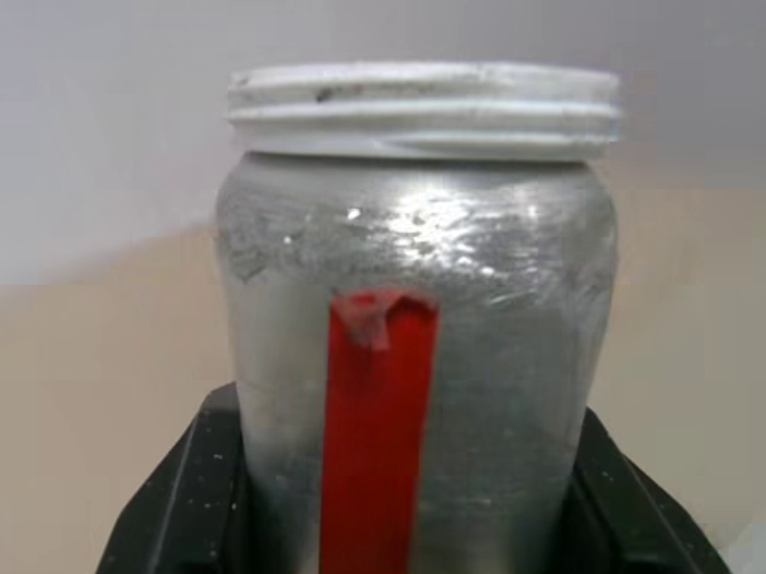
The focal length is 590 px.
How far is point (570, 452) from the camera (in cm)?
6.6
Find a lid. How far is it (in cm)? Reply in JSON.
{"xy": [450, 111], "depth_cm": 5.4}
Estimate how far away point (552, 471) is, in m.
0.06
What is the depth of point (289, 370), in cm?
6.1
